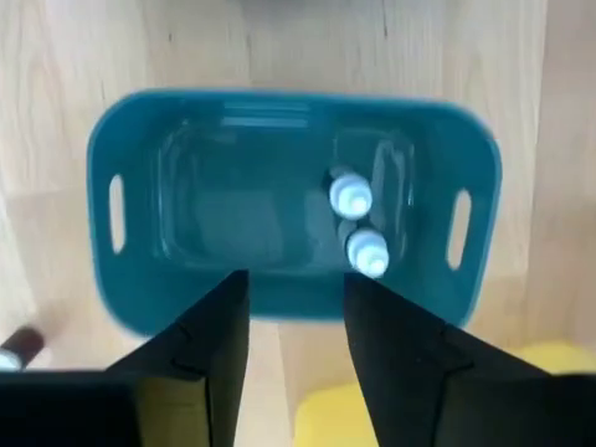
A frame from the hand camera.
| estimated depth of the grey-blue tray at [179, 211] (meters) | 0.21 |
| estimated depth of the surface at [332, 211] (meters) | 0.22 |
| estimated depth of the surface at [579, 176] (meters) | 0.22 |
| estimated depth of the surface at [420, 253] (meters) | 0.20 |
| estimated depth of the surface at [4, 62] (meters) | 0.19 |
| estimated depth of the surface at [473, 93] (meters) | 0.20 |
